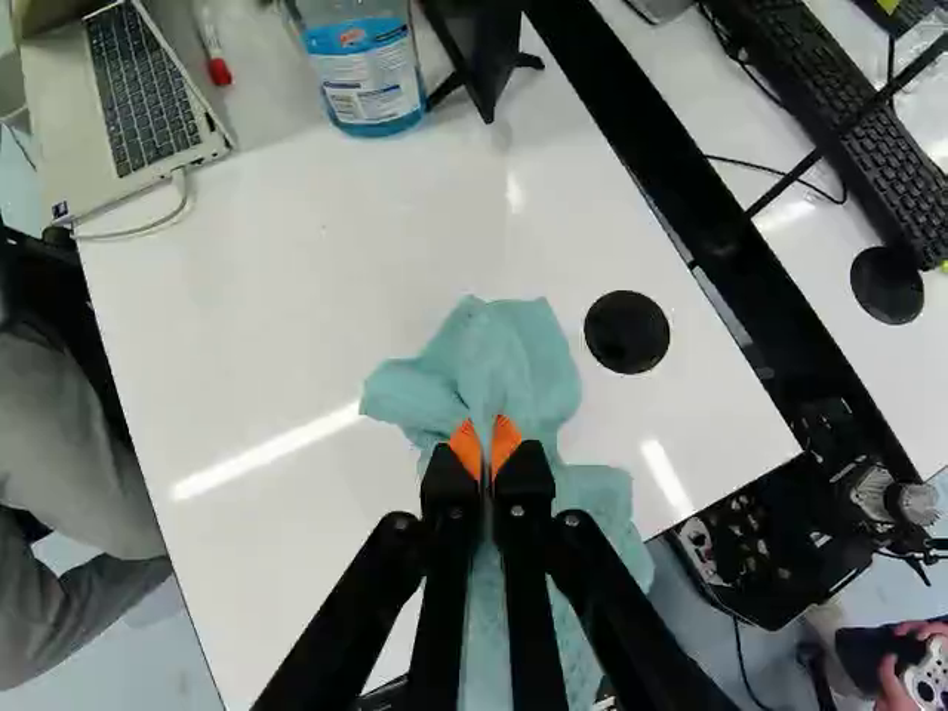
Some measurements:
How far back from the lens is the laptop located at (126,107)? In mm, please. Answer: approx. 396 millimetres
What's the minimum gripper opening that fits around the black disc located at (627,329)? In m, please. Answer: approx. 0.088 metres
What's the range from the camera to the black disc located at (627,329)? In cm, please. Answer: approx. 36.9 centimetres
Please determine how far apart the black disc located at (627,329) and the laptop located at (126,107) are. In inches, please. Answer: approx. 24.7 inches
